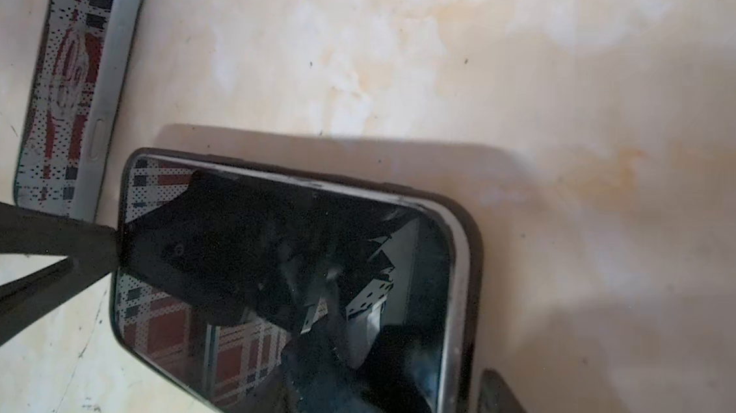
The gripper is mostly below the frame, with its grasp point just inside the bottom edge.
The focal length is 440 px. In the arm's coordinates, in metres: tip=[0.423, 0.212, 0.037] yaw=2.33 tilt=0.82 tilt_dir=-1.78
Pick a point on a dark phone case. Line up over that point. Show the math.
Dark phone case: pixel (462, 348)
Spot straight below the gripper: (395, 390)
Error right in the picture ≈ 0.015 m
Error up in the picture ≈ 0.010 m
Picture right, in the arm's axes = (cos(yaw), sin(yaw)) = (cos(2.33), sin(2.33)) = (-0.688, 0.725)
Picture up, in the arm's axes = (-sin(yaw), cos(yaw)) = (-0.725, -0.688)
Move = error right × picture right + error up × picture up = 0.015 × (-0.688, 0.725) + 0.010 × (-0.725, -0.688) = (-0.018, 0.004) m
New position = tip + move = (0.423, 0.212) + (-0.018, 0.004) = (0.405, 0.216) m
Length of the move = √((-0.018)² + 0.004²) = 0.018 m
Already lined up (within 0.02 m)? 0.018 < 0.02, so yes
